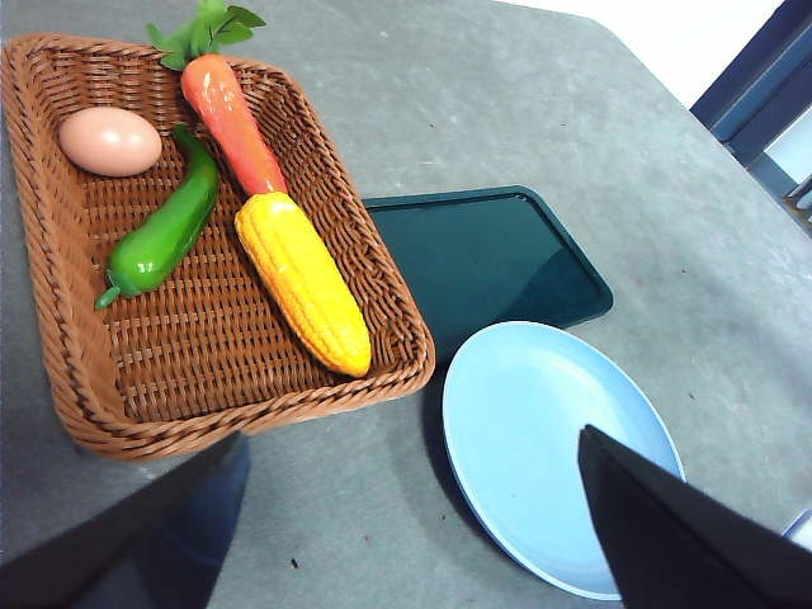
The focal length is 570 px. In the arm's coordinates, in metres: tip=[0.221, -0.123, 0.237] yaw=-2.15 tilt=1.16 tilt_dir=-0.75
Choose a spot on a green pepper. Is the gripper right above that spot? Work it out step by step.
Green pepper: at (157, 235)
Going straight down, the gripper lands: below the image
Gap right in the image ≈ -0.103 m
Gap up in the image ≈ 0.201 m
Image right, in the arm's axes = (cos(yaw), sin(yaw)) = (cos(-2.15), sin(-2.15)) = (-0.547, -0.837)
Image up, in the arm's axes = (-sin(yaw), cos(yaw)) = (0.837, -0.547)
Move = gap right * image right + gap up * image up = -0.103 * (-0.547, -0.837) + 0.201 * (0.837, -0.547) = (0.225, -0.024) m
New position = tip + move = (0.221, -0.123) + (0.225, -0.024) = (0.446, -0.147) m
Distance to move = sqrt(0.225^2 + (-0.024)^2) = 0.226 m
Lined up (within 0.02 m)? 0.226 >= 0.02, so no
